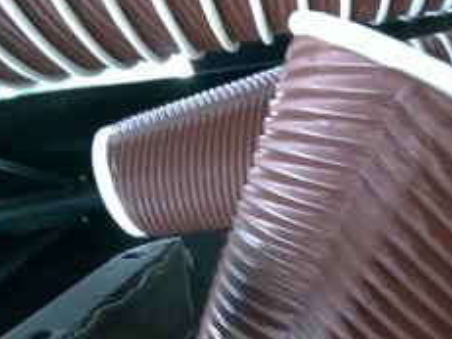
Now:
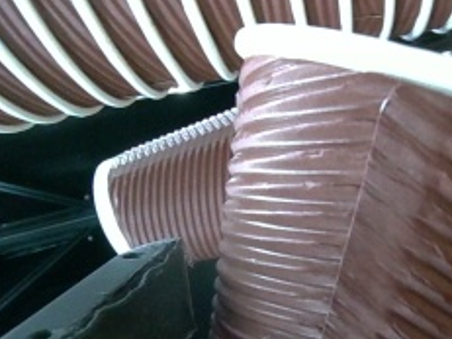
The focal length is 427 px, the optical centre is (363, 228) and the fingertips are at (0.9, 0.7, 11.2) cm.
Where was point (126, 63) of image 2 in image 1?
[130, 26]
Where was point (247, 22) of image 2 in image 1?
out of view
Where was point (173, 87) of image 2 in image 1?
[174, 53]
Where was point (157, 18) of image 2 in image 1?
out of view
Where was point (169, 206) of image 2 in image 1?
[166, 174]
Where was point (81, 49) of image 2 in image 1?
[86, 8]
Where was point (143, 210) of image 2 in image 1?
[141, 177]
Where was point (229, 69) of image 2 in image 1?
[230, 39]
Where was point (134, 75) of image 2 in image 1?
[137, 38]
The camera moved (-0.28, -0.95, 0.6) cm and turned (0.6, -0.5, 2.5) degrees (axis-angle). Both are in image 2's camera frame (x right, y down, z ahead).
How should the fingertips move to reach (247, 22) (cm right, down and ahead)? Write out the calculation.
In image 1: out of view, so can't triangulate
Depth by eye ≈ 13.4 cm
Right of the camera = (x - centre x) × depth / focal length = (247 - 363) × 13.4 / 427 = -3.6 cm
Down from the camera = (y - centre y) × depth / focal length = (22 - 228) × 13.4 / 427 = -6.5 cm
Offset = (right, down, depth) - fingertips = (-3.6, -6.5, 13.4) - (0.9, 0.7, 11.2) = (-4.5, -7.2, 2.2) cm
Between the fingers? no
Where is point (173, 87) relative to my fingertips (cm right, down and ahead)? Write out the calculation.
In image 1: (174, 53)
Lens distortion: small
Corrected for the turn = (174, 53) rotated by (-0.6, 0.5, -2.5) degrees = (172, 67)
Parallax in y = 67 - 87 = -20 px
Pixels from centre = 67 - 228 = -161 px
Depth = (focal length × move down - pixels from centre × move ahead) / parallax = (427 × (-0.95) - (-161) × 0.6) / (-20) = (-405.65 - (-96.6)) / (-20) = -309.05 / (-20) = 15.5 cm
Right of the camera = (x - centre x) × depth / focal length = (173 - 363) × 15.5 / 427 = -6.9 cm
Down from the camera = (y - centre y) × depth / focal length = (87 - 228) × 15.5 / 427 = -5.1 cm
Offset = (right, down, depth) - fingertips = (-6.9, -5.1, 15.5) - (0.9, 0.7, 11.2) = (-7.8, -5.8, 4.3) cm
Between the fingers? no
